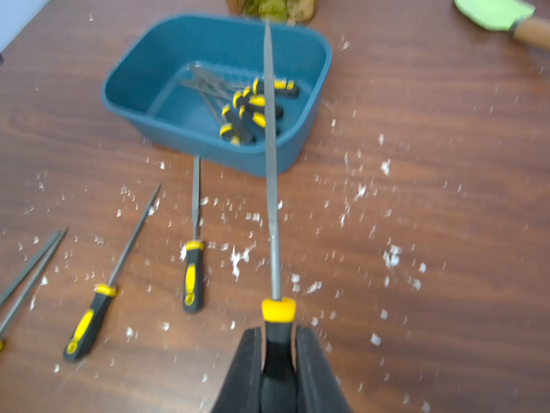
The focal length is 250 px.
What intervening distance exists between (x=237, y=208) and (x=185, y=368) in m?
0.149

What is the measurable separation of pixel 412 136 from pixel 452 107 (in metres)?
0.067

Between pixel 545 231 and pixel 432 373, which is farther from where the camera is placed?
pixel 545 231

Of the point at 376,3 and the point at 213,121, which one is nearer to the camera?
the point at 213,121

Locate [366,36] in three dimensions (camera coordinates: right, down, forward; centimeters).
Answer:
(14.0, -24.5, 38.4)

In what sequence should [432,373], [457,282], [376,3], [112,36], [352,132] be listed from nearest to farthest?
[432,373] < [457,282] < [352,132] < [376,3] < [112,36]

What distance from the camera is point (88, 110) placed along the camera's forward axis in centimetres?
37.9

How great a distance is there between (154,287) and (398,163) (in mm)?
290

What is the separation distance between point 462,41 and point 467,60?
0.125ft

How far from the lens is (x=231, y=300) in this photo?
23.5 cm

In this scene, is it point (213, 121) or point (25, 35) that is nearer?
point (213, 121)

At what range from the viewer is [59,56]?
46.4 cm

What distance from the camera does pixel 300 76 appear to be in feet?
1.063

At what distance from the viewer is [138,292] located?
247 millimetres

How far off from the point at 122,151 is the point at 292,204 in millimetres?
250

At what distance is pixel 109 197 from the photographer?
301mm

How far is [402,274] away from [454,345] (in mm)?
59

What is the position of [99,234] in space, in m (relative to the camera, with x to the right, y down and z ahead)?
(-0.207, 0.031, 0.280)

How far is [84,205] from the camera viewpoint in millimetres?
300

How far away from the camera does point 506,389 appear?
19.2cm

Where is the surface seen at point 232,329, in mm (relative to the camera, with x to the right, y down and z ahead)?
(-39, 104, 224)

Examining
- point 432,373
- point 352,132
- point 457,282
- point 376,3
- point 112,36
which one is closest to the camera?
point 432,373

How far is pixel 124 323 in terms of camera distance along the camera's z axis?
23.5 cm
